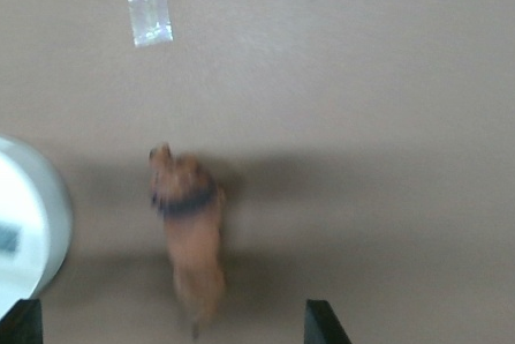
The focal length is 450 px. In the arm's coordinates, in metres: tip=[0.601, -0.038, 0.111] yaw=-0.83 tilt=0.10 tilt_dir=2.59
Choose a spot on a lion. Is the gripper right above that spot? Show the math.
Lion: at (192, 240)
Where the gripper would land: (196, 243)
Error right in the picture ≈ -0.001 m
Error up in the picture ≈ 0.001 m
Picture right, in the arm's axes = (cos(yaw), sin(yaw)) = (cos(-0.83), sin(-0.83)) = (0.675, -0.738)
Picture up, in the arm's axes = (-sin(yaw), cos(yaw)) = (0.738, 0.675)
Move = error right · picture right + error up · picture up = -0.001 · (0.675, -0.738) + 0.001 · (0.738, 0.675) = (0.000, 0.001) m
Goal = tip + move = (0.601, -0.038) + (0.000, 0.001) = (0.601, -0.037) m
Length of the move = √(0.000² + 0.001²) = 0.001 m
Lined up (within 0.02 m)? 0.001 < 0.02, so yes
